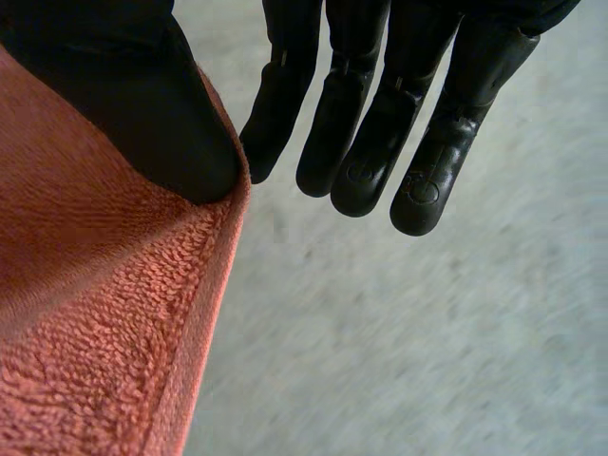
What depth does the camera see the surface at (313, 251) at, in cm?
57.8 centimetres.
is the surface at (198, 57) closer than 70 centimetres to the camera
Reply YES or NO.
YES.
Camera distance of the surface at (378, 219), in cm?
61.3 centimetres.
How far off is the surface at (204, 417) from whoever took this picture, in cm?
51.6 centimetres.
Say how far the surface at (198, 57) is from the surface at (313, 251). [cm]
33.8 centimetres.
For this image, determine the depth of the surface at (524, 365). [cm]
66.8 centimetres.
